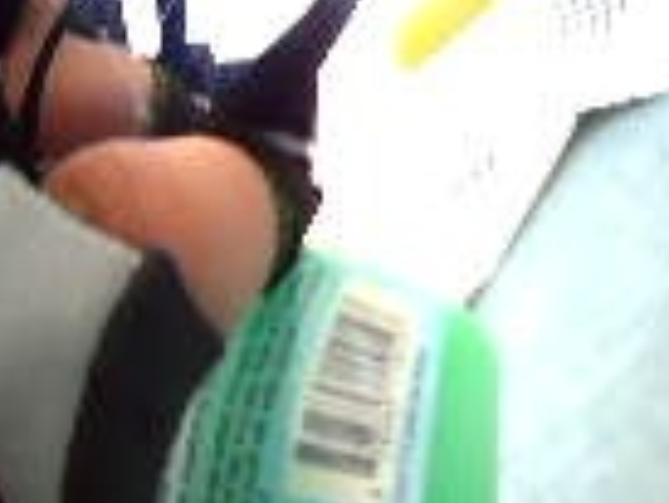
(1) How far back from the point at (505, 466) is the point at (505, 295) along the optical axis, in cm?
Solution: 4.1cm
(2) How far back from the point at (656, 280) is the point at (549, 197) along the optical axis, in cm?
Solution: 7.9cm
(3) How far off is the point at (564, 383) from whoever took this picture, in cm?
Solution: 13.2cm
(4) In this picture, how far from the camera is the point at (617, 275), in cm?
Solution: 12.5cm
